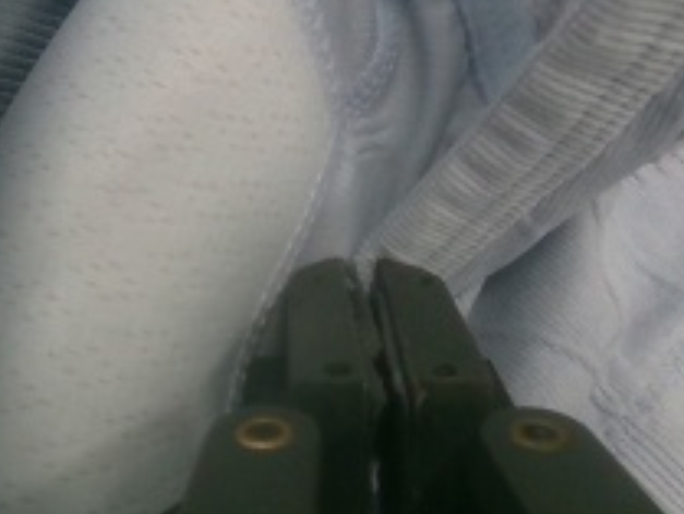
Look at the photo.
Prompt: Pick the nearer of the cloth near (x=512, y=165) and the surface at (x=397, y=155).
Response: The cloth near (x=512, y=165) is in front.

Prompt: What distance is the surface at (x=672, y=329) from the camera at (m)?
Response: 0.157 m.

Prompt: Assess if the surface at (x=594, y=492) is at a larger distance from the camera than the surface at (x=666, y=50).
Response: No

